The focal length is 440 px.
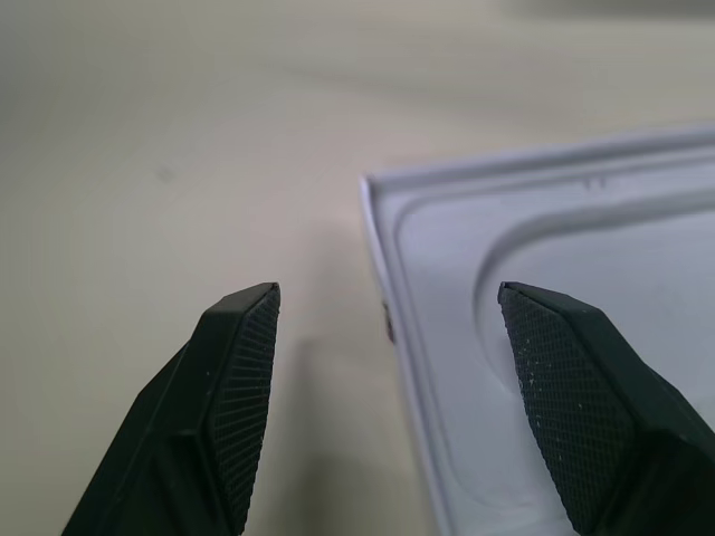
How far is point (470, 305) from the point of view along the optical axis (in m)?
0.13

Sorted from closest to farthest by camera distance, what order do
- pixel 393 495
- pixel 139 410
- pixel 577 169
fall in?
1. pixel 139 410
2. pixel 393 495
3. pixel 577 169

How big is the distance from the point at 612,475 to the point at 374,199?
101 millimetres

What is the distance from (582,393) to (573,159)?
108 mm

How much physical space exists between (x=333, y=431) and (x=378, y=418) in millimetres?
12

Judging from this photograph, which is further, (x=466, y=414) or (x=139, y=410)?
(x=466, y=414)

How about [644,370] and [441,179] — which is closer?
[644,370]

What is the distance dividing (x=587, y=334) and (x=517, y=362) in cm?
2.6

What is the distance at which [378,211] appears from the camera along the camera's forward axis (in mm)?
141

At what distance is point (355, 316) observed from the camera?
0.13m

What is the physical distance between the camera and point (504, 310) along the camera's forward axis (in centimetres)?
10.2

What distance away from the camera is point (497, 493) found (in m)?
0.11

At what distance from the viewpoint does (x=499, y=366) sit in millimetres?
121

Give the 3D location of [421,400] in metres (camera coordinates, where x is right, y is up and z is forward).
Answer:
(0.019, -0.035, 0.118)

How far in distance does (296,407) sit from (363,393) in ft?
0.06

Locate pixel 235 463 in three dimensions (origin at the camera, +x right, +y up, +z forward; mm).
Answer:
(-18, -30, 67)

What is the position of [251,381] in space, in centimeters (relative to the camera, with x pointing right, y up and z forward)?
(-1.7, -2.0, 7.6)

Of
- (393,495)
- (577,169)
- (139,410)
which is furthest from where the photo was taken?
(577,169)

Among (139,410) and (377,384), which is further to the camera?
(377,384)

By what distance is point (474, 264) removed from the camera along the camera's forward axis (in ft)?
0.44

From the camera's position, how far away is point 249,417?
0.07 m

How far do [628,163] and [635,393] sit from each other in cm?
12.0

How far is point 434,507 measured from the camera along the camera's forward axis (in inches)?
4.23
